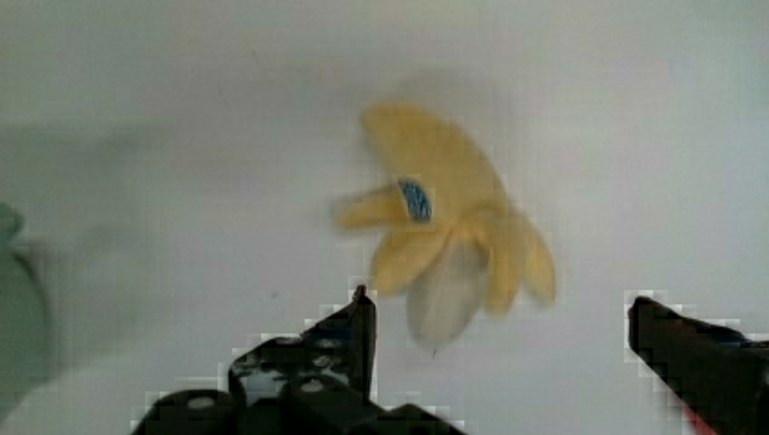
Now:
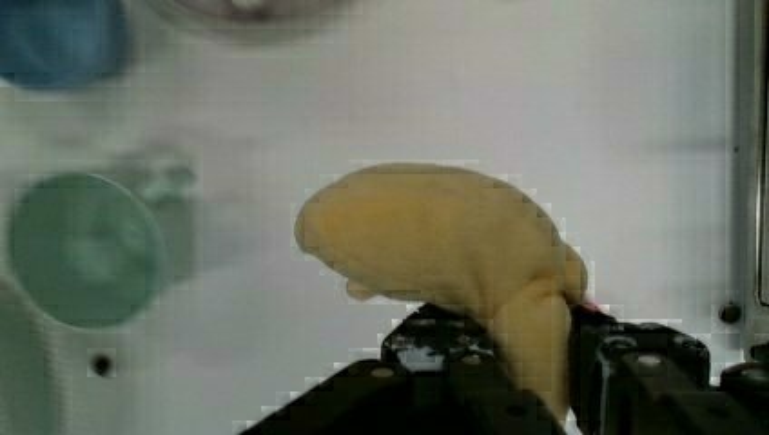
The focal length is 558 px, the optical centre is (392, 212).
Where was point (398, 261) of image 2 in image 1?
moved
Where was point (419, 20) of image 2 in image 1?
out of view
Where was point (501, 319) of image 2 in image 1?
moved
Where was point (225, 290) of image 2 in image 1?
[104, 409]
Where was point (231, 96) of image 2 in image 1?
[96, 68]
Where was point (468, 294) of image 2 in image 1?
moved
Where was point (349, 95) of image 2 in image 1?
[295, 38]
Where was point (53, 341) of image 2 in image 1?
out of view
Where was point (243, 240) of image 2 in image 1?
[131, 311]
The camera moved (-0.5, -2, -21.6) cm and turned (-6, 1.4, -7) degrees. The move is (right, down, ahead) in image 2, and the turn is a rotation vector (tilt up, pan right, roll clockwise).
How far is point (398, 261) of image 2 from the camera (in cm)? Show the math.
In image 1: it moved, so can't triangulate
Depth ≈ 14.6 cm
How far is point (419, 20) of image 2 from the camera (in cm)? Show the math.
In image 1: out of view, so can't triangulate
Depth ≈ 49.1 cm
